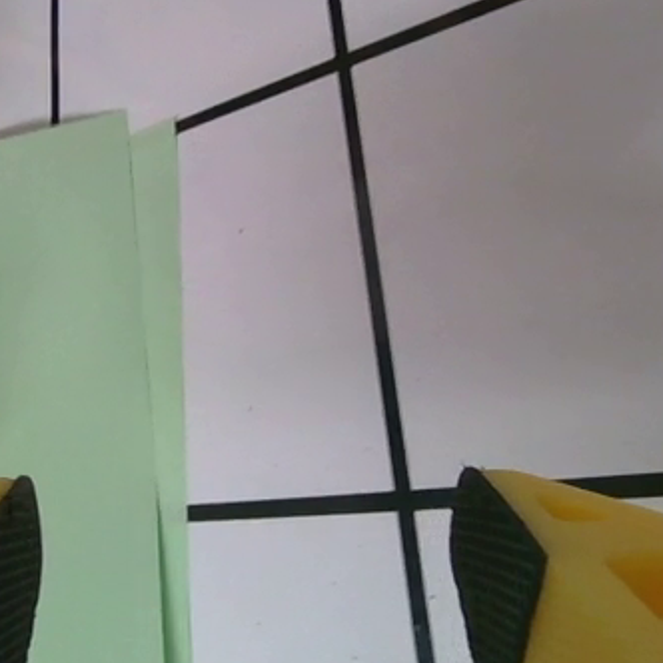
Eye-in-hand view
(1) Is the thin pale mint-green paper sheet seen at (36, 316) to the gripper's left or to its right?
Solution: Left.
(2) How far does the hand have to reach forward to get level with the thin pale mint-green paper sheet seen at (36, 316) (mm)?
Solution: ~130 mm.
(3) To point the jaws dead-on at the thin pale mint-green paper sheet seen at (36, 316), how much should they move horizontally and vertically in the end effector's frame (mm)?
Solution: 60 mm to the left, 56 mm down.
